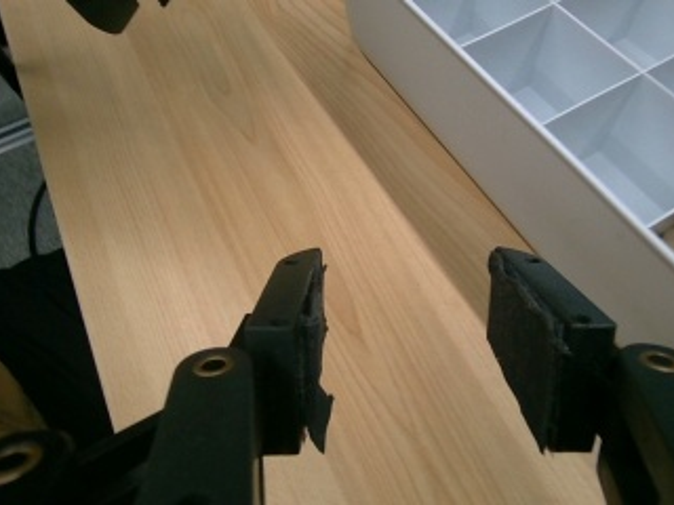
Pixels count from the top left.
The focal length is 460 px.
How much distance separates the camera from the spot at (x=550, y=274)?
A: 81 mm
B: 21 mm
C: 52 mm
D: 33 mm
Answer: A
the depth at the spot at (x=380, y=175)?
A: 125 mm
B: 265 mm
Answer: B
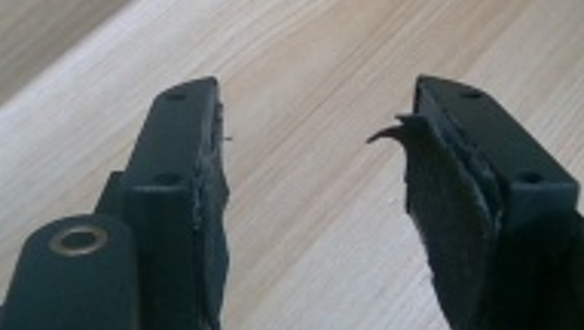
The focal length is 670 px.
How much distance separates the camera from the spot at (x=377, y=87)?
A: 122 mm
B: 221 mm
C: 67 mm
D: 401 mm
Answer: B
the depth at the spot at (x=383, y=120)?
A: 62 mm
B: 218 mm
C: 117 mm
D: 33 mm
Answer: B
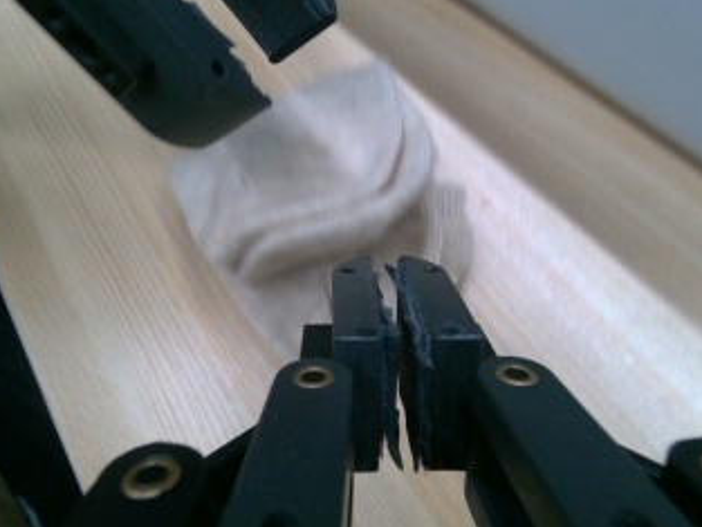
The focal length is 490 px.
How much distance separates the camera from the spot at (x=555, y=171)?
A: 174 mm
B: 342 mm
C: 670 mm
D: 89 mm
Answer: A
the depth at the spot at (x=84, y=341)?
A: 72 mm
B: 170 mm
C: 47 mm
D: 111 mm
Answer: B
